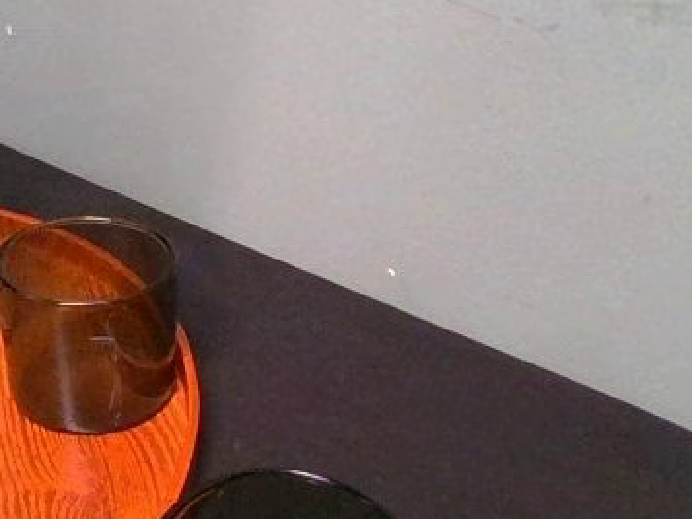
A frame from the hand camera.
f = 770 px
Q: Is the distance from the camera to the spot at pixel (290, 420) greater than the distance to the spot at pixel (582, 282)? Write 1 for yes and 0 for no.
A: 0
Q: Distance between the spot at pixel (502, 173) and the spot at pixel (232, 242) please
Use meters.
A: 0.166
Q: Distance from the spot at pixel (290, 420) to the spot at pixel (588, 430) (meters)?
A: 0.129
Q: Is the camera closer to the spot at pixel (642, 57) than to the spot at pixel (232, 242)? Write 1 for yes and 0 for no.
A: 1
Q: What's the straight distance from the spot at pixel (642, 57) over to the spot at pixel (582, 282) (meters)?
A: 0.097
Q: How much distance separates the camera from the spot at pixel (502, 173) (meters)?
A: 0.360
